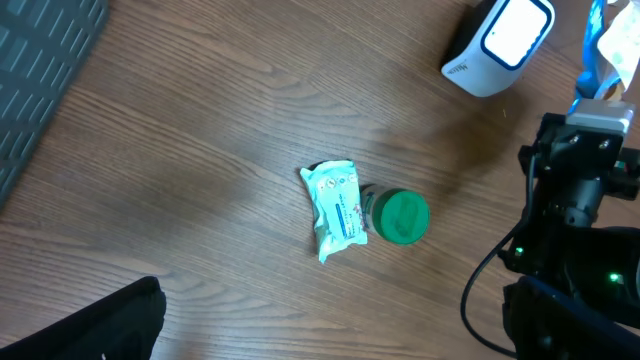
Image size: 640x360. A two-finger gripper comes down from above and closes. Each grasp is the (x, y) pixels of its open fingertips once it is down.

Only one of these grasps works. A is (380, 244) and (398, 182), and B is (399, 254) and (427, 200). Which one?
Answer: A

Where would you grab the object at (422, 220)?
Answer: [[370, 241], [405, 181]]

